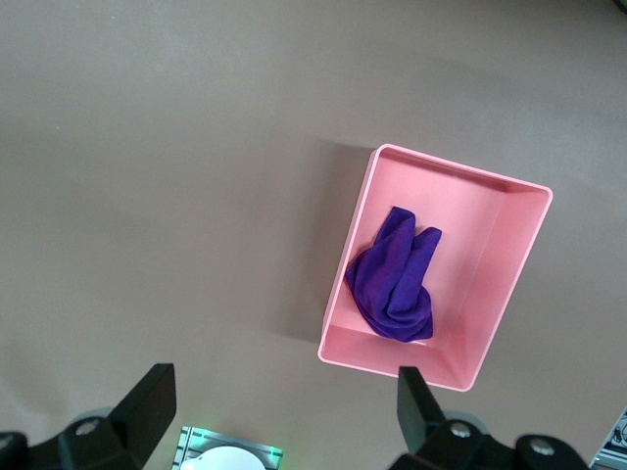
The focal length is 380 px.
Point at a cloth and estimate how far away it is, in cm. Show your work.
Pixel: (386, 274)
Opposite edges: (386, 337), (397, 207)
Size in the image = sqrt((397 - 386)**2 + (337 - 207)**2) = 130 px
Physical size ~ 21.4 cm
Distance = focal length * physical size / size in the image = 380 * 21.4 / 130 = 62.6 cm
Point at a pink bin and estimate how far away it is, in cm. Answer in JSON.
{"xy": [488, 214], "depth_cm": 59.7}
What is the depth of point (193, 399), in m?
0.693
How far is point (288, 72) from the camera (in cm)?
54.3
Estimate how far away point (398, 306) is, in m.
0.579
